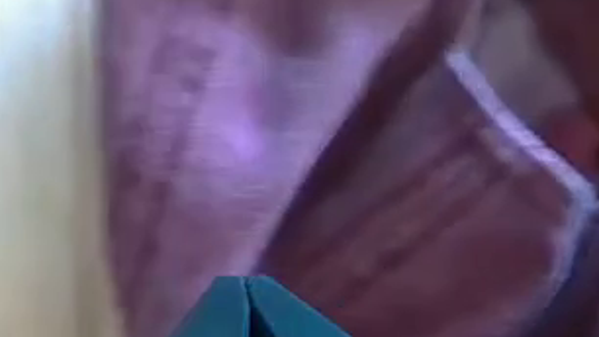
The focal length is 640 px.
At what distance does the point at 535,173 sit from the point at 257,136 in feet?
0.179

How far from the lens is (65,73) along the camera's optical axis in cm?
14.8

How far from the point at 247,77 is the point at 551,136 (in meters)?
0.070

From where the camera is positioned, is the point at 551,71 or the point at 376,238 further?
the point at 551,71

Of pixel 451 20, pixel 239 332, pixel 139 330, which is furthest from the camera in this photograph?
pixel 451 20

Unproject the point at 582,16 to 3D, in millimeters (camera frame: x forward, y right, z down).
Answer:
(158, 63, -34)

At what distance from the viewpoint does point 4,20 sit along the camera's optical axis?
14.7 cm

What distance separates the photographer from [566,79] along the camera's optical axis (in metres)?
0.158

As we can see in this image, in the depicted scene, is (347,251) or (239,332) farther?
(347,251)

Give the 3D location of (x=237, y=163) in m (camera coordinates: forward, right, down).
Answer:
(0.125, -0.012, -0.001)

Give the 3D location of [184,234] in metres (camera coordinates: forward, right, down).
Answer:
(0.120, -0.022, 0.013)

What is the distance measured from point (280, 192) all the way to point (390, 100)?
31mm

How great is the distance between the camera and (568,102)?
15.7 cm

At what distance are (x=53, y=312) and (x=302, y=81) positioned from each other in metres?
0.075

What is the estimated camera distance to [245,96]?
130 millimetres

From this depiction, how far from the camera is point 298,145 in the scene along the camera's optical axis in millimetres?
128

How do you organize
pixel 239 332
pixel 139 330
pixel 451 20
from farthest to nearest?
pixel 451 20 > pixel 139 330 > pixel 239 332

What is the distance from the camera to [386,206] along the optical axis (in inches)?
5.09

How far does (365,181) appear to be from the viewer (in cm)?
13.1

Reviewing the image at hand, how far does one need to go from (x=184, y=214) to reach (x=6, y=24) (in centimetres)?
7.1

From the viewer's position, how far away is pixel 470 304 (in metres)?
0.126

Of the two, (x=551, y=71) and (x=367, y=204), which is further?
(x=551, y=71)

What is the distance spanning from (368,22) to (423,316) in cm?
6.1
